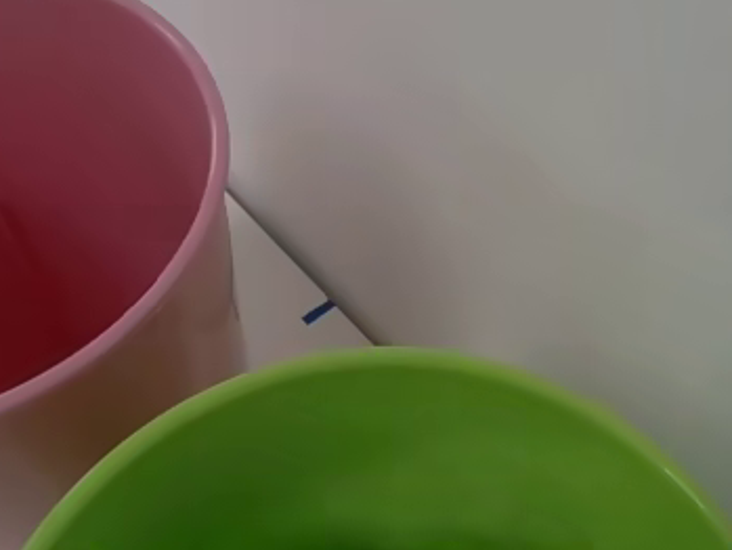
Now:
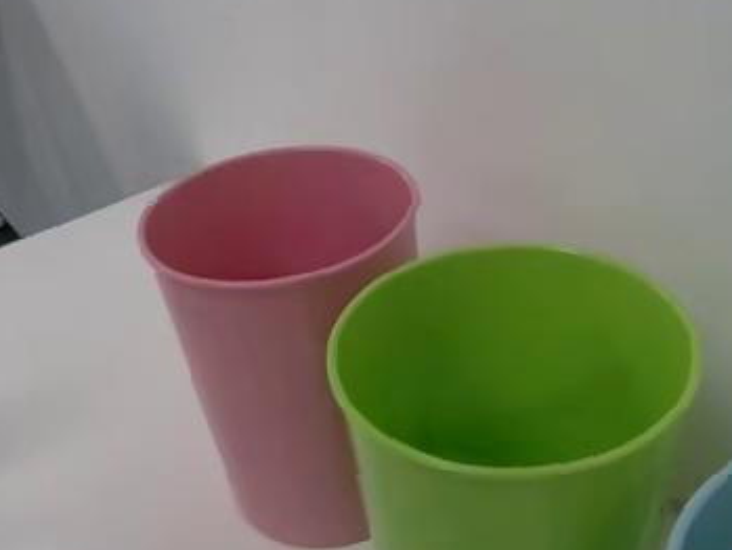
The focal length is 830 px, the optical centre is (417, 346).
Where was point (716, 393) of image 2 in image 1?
[725, 509]
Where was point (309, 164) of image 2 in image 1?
[9, 1]
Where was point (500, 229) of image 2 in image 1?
[394, 135]
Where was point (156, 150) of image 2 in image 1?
out of view
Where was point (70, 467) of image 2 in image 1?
out of view
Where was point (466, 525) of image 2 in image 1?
out of view
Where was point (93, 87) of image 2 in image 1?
out of view
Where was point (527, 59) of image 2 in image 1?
out of view
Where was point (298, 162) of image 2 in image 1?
out of view
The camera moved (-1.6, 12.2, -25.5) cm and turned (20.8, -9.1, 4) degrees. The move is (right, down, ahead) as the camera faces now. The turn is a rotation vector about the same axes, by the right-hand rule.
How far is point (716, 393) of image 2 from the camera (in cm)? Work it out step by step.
In image 1: (725, 509)
Lens distortion: small
Corrected for the turn = (725, 509) rotated by (-20.8, 9.1, -4) degrees = (978, 860)
Disparity in y = 860 − 393 = 467 px
Pixels from centre = 860 − 346 = 514 px
Depth = (focal length × move down − pixels from centre × move ahead) ÷ disparity = (830 × 12.2 − 514 × (-25.5)) ÷ 467 = (10126 − (-13107)) ÷ 467 = 23233 ÷ 467 = 49.7 cm
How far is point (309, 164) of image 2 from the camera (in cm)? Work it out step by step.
In image 1: (9, 1)
Lens distortion: small
Corrected for the turn = (9, 1) rotated by (-20.8, 9.1, -4) degrees = (174, 352)
Disparity in y = 352 − 164 = 188 px
Pixels from centre = 352 − 346 = 6 px
Depth = (focal length × move down − pixels from centre × move ahead) ÷ disparity = (830 × 12.2 − 6 × (-25.5)) ÷ 188 = (10126 − (-153)) ÷ 188 = 10279 ÷ 188 = 54.7 cm
